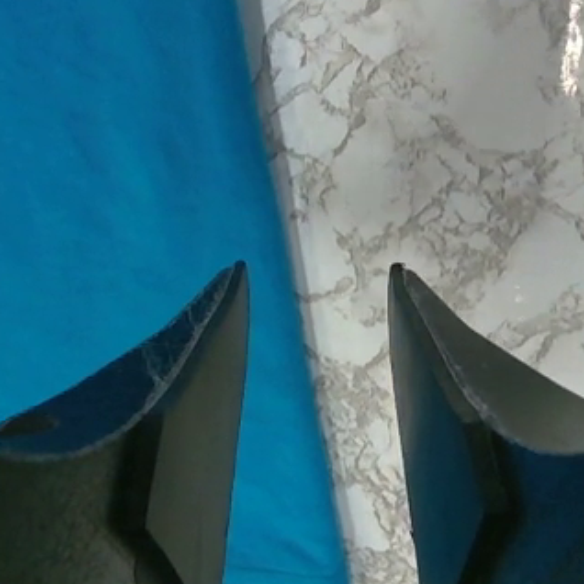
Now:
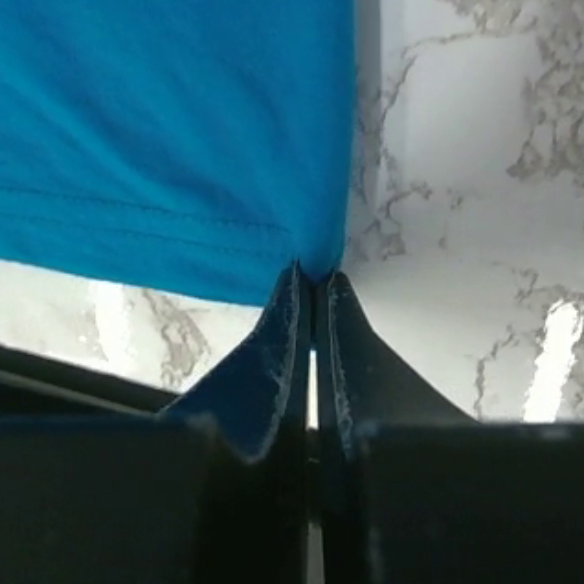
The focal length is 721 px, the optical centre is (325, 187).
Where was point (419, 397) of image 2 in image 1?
on the gripper
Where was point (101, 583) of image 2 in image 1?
on the gripper
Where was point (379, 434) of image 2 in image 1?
on the gripper
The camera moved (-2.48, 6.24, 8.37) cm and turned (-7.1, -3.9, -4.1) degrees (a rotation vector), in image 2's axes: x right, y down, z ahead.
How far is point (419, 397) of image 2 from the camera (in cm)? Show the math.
In image 1: it moves with the camera, so can't triangulate
Estimated depth ≈ 8.4 cm
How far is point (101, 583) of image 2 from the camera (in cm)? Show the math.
In image 1: it moves with the camera, so can't triangulate
Estimated depth ≈ 3.0 cm
